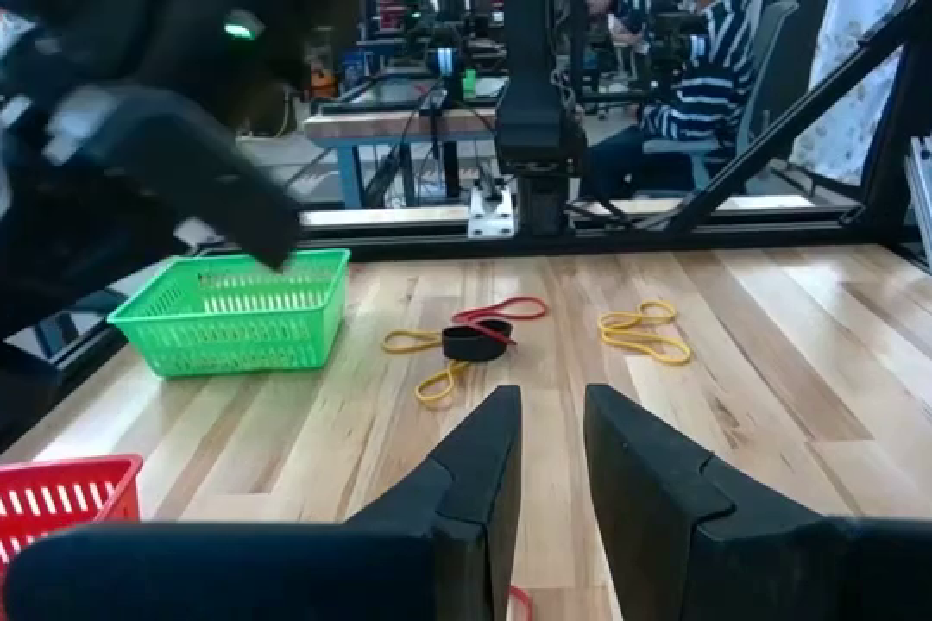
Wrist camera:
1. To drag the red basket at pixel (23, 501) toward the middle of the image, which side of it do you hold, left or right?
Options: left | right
right
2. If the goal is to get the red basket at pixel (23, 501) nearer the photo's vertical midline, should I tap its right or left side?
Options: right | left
left
